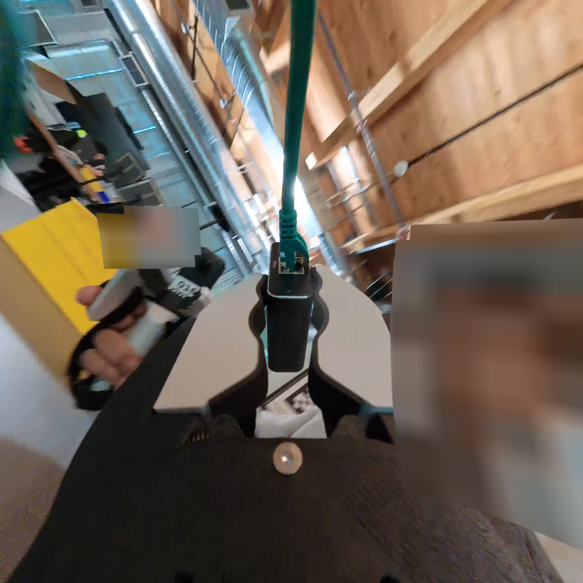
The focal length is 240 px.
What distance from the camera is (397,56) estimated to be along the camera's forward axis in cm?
216.6

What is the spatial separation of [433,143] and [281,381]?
9.878 ft

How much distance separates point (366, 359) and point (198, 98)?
5.903m

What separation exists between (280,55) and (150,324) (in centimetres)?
386.7

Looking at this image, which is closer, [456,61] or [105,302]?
[105,302]

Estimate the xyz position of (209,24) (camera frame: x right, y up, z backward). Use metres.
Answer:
(-0.852, 2.794, -2.556)

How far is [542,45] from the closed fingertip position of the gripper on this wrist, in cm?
260.0

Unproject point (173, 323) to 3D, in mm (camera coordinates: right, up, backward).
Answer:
(-125, -34, -260)

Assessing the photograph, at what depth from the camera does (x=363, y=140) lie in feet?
9.268

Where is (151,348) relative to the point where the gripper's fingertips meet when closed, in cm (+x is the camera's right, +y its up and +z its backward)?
(-14.2, -6.7, -10.5)

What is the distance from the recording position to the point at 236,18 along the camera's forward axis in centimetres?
232.5

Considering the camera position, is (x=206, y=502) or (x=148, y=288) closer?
(x=206, y=502)

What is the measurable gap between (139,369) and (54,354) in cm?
32.6

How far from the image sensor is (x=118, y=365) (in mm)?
229

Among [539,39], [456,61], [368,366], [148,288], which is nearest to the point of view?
[368,366]

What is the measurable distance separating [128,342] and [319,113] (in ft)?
12.222

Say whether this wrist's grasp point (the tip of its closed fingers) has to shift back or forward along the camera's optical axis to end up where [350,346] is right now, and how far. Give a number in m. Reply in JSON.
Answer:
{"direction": "back", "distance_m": 0.064}

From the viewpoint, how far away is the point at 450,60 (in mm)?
1901

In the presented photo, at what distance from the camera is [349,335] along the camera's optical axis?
0.085 metres

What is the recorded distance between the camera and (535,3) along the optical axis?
1477mm

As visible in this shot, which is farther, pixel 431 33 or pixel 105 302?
pixel 431 33

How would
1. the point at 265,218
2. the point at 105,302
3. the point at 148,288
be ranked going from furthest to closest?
the point at 265,218 > the point at 148,288 > the point at 105,302

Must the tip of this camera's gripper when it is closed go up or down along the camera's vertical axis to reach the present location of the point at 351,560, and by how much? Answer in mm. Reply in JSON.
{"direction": "down", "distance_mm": 51}

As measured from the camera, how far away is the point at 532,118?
1.721 meters

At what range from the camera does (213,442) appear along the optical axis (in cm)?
5.3

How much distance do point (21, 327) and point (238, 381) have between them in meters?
0.341

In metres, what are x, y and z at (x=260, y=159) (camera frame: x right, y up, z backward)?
(-0.605, 2.539, -4.707)
